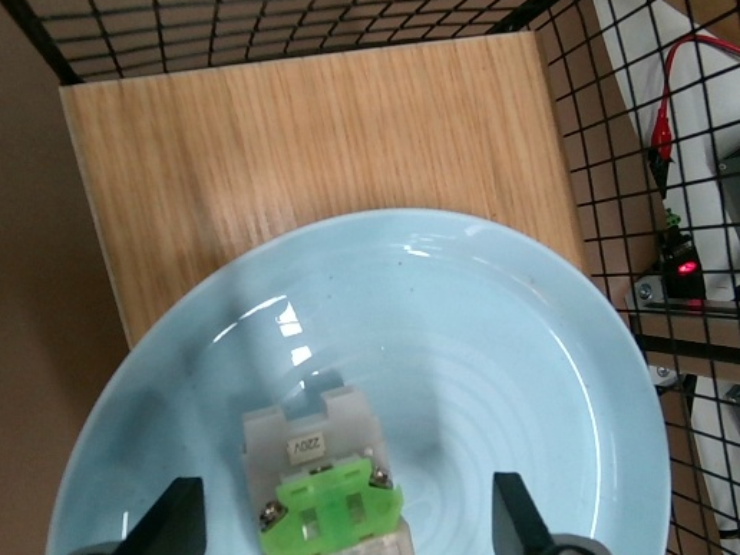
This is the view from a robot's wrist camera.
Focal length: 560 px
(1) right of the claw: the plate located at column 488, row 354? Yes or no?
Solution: yes
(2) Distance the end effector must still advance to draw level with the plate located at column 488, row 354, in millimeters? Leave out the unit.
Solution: 24
